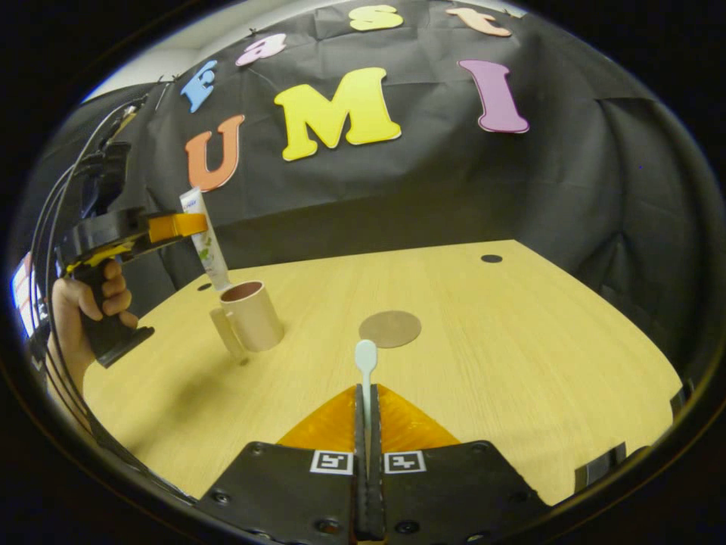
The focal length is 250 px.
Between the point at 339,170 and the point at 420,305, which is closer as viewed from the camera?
the point at 420,305

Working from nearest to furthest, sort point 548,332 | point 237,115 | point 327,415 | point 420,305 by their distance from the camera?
1. point 327,415
2. point 548,332
3. point 420,305
4. point 237,115

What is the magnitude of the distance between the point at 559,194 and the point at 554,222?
103mm

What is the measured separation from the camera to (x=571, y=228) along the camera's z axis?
0.53 m

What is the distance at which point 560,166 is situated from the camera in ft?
1.52

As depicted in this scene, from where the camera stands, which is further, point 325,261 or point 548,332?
point 325,261

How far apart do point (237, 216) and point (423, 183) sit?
59.2 centimetres

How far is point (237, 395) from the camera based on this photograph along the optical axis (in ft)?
0.76

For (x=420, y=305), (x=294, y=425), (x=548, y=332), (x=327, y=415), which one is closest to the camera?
(x=327, y=415)

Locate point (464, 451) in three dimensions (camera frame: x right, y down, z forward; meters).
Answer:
(0.036, 0.073, 0.058)

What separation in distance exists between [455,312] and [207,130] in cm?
109.5

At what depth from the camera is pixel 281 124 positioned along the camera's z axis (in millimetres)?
619

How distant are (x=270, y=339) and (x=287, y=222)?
48.6 cm

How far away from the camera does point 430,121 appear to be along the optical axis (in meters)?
0.52

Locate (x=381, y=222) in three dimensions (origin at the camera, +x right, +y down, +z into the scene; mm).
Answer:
(51, -158, 668)

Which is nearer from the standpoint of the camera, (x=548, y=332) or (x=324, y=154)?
(x=548, y=332)

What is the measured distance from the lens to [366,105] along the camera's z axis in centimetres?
54.7

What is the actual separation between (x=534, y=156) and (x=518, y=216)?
22.0 cm

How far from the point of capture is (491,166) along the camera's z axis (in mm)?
534

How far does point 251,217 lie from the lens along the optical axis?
0.71m

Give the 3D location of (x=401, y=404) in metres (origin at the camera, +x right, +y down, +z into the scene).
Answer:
(0.020, 0.081, 0.112)

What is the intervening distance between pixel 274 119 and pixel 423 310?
2.601ft

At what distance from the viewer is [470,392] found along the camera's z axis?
0.20 m
